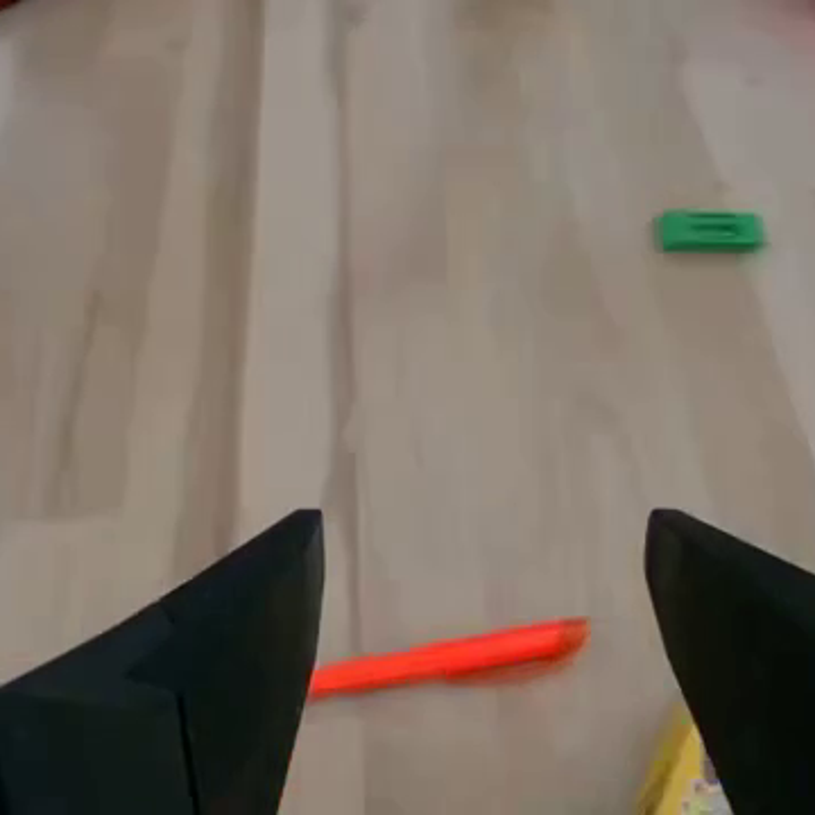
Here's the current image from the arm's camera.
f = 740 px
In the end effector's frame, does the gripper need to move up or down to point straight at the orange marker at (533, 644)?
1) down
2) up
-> 1
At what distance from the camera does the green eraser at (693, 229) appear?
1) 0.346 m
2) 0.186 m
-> 1
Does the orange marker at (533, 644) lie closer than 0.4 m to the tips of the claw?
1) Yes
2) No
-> 1
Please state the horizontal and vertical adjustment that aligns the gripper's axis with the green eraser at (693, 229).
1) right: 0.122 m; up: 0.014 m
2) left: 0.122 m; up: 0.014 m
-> 1
